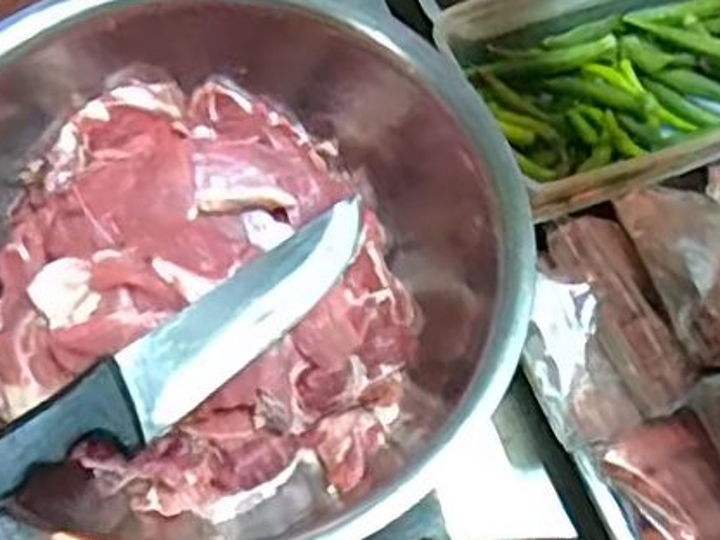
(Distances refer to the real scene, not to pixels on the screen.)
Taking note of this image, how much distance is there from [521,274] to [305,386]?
0.14 m

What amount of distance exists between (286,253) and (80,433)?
15.6 centimetres

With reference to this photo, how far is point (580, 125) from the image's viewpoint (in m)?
0.73

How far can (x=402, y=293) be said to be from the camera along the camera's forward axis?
0.68m

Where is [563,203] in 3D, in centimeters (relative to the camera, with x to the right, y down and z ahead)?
(13.8, -4.5, 69.2)

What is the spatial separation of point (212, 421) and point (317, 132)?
0.23 metres

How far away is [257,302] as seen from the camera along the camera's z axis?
592mm

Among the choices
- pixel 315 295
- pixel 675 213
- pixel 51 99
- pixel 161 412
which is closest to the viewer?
pixel 161 412

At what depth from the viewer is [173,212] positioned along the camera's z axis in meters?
0.59

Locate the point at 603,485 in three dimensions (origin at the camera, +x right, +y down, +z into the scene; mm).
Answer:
(144, 127, 606)

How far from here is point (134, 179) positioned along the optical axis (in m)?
0.61

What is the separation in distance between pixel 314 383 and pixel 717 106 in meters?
0.37

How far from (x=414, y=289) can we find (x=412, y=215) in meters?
0.07

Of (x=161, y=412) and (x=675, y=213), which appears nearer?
(x=161, y=412)

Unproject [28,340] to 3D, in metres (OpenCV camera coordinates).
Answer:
(-0.195, 0.041, 0.610)

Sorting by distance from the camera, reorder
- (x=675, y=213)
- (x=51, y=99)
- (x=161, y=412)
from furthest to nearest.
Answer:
(x=51, y=99) → (x=675, y=213) → (x=161, y=412)

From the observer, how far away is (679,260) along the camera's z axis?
644mm

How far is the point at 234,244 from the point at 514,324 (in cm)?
16.9

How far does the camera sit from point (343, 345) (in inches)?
23.98

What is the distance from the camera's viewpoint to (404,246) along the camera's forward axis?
27.95 inches

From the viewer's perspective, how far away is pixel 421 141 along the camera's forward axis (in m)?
0.80

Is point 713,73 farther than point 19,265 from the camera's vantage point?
Yes
